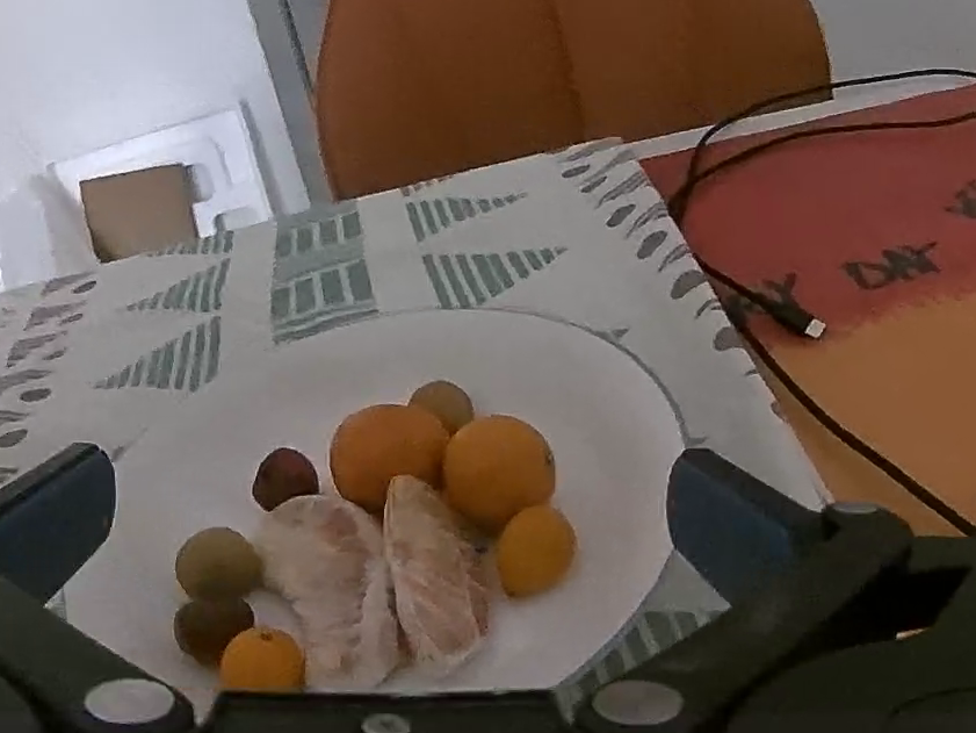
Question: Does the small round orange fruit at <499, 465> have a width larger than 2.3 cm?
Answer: Yes

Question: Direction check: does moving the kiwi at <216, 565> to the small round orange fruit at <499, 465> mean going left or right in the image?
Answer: Right

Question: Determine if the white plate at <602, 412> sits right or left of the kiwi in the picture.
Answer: Right

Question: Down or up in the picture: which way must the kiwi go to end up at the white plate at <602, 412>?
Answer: Up

